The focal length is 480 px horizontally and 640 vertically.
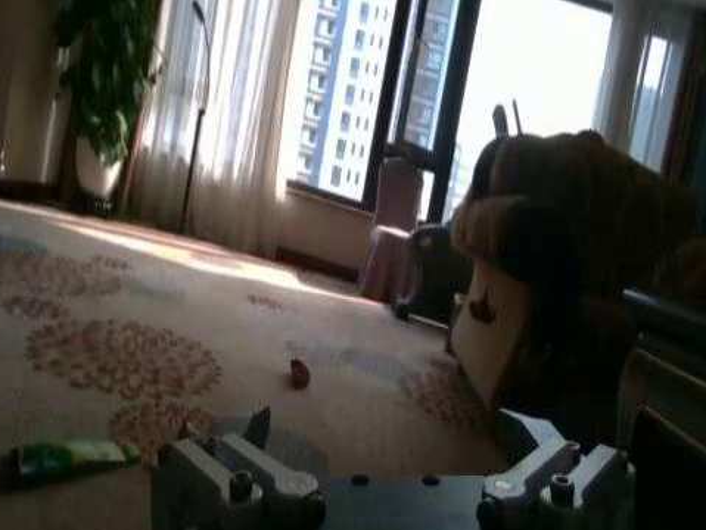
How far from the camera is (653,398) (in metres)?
1.11

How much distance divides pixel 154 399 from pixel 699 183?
413.4 cm

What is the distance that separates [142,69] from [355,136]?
1.76m

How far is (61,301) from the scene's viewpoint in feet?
5.78

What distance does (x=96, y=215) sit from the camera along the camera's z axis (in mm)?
3480

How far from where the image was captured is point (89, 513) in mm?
846

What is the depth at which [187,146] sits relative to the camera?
404.5cm

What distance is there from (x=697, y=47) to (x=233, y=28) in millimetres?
3816

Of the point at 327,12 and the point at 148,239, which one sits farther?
the point at 327,12

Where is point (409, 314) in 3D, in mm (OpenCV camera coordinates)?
(386, 252, 3282)

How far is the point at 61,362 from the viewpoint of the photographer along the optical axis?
4.331 ft

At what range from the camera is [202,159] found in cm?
403.2

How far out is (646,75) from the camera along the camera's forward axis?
4032mm

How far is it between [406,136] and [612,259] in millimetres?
2361

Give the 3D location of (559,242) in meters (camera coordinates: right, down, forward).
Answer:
(0.693, -0.058, 1.592)

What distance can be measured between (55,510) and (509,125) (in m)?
3.13

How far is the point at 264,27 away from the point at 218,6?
410 mm

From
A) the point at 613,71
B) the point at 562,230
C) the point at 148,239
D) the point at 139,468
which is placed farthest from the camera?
the point at 613,71

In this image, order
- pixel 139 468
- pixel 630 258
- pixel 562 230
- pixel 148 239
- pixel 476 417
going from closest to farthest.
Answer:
pixel 139 468 < pixel 562 230 < pixel 476 417 < pixel 630 258 < pixel 148 239

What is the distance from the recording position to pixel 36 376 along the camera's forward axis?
1219 millimetres

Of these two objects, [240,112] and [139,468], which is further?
[240,112]

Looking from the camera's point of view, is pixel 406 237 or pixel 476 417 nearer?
pixel 476 417

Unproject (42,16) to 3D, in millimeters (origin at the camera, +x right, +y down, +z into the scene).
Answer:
(-2142, -1285, 3315)
